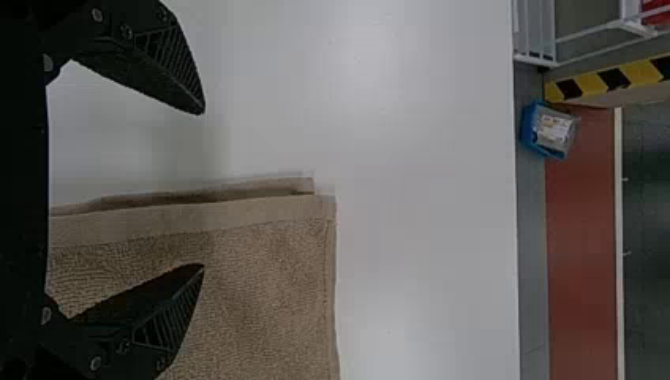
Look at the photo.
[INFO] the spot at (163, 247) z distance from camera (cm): 19
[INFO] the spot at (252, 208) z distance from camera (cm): 21
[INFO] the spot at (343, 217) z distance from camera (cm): 25
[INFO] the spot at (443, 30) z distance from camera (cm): 30
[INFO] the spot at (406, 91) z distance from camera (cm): 28
